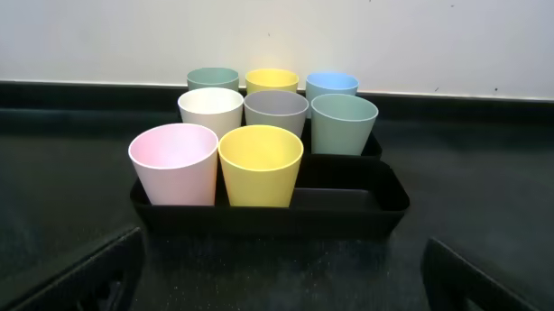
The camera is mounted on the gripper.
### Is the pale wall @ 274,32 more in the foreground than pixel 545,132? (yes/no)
Yes

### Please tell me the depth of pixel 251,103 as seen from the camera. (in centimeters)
Around 37.5 centimeters

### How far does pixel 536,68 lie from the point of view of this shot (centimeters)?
Around 48.8 centimeters

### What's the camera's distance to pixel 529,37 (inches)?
Around 18.1 inches

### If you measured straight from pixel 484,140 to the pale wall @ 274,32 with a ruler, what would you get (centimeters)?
Around 37.2 centimeters

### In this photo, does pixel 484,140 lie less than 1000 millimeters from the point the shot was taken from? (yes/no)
Yes

